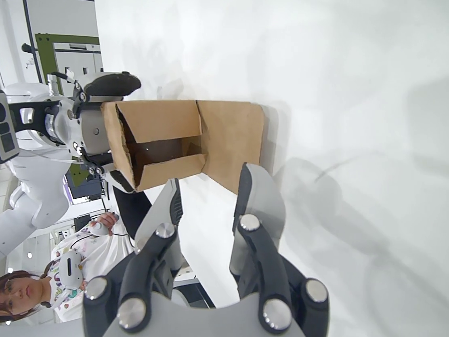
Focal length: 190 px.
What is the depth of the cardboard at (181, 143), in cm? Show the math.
Actual span ≈ 7.5 cm
Opposite edges: (181, 178), (183, 100)
Span in pixels = √((183 − 181)² + (178 − 100)²) = 78 px
Distance = focal length × actual span / span in pixels = 190 × 7.5 / 78 = 18.3 cm
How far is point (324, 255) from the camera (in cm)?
12.2
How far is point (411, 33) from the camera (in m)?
0.064
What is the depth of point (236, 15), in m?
0.130
